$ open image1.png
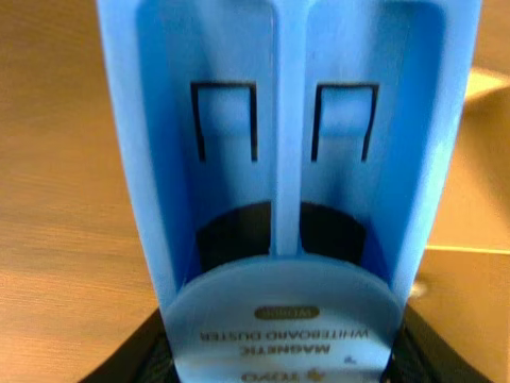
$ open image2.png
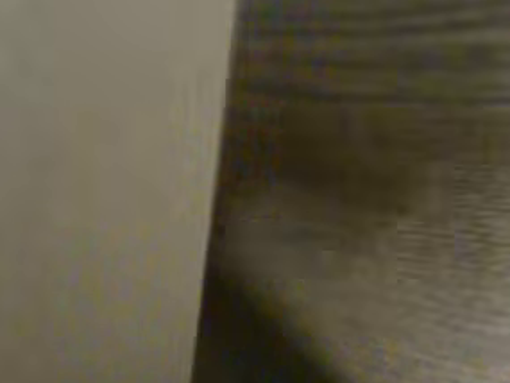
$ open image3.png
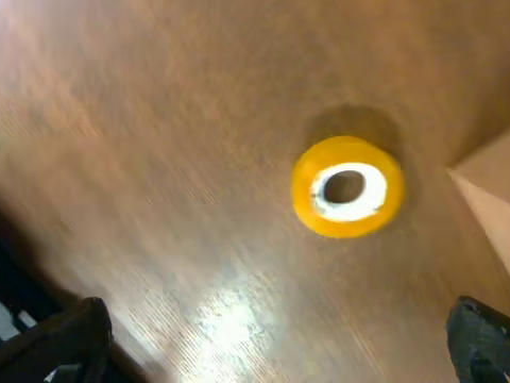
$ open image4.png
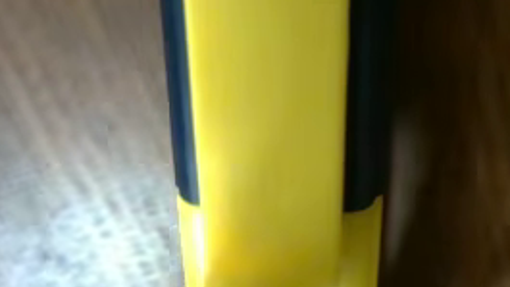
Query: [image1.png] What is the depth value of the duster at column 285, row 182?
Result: The duster at column 285, row 182 sits about 2.4 in away.
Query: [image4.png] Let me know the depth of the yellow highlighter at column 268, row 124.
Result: 2.5 in, roughly.
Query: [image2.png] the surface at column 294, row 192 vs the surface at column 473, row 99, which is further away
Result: Probably the surface at column 294, row 192.
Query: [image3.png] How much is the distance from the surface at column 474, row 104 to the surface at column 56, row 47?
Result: I get 8.7 in.
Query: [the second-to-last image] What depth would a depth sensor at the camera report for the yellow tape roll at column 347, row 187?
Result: The camera is 7.7 in from the yellow tape roll at column 347, row 187.
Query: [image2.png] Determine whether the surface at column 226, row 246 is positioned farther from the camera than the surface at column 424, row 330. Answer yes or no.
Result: yes
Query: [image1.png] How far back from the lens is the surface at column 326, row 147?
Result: About 2.6 in.
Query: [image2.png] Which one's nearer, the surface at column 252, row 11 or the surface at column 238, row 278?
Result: It's the surface at column 252, row 11.
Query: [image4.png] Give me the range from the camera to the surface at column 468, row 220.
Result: Roughly 3.3 in.
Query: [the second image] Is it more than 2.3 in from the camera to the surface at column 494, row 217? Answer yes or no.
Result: yes
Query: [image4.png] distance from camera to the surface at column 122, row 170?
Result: I'd say 3.5 in.
